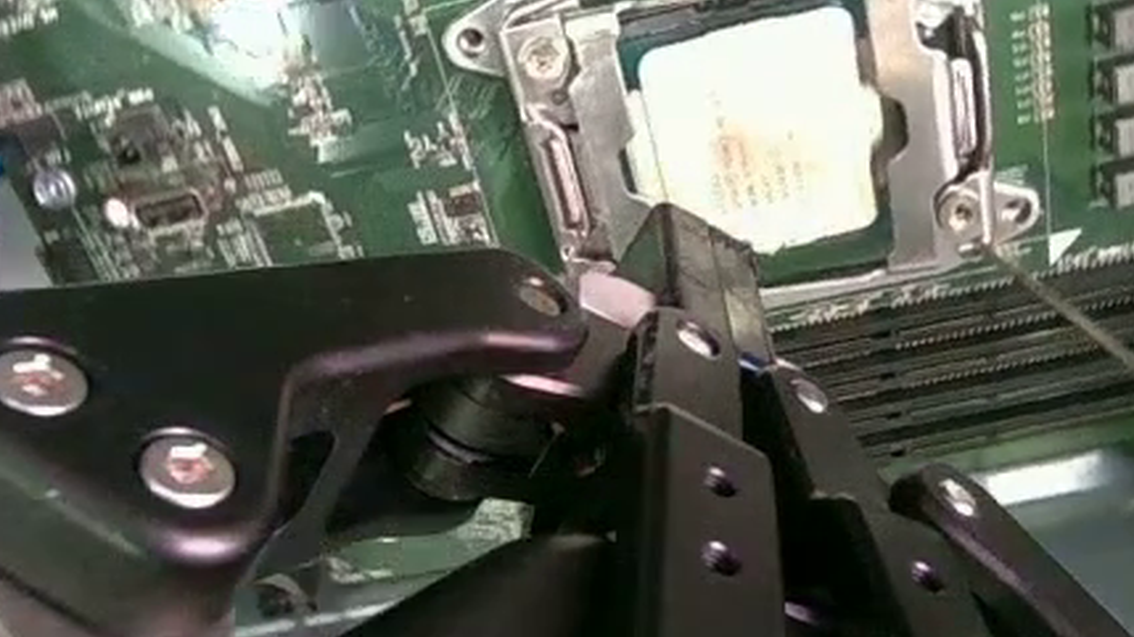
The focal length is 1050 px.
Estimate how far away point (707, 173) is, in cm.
19.6
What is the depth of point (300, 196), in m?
0.21
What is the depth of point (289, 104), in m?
0.20
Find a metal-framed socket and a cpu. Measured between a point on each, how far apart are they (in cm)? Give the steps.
Metal-framed socket: pixel (567, 173), depth ≈ 19.9 cm
Cpu: pixel (754, 133), depth ≈ 19.1 cm
Gap in the image plane ≈ 3.5 cm
Depth gap = 19.9 - 19.1 = 0.8 cm
Distance = sqrt(gap in the image plane^2 + depth gap^2) = sqrt(3.5^2 + 0.8^2) = 3.6 cm
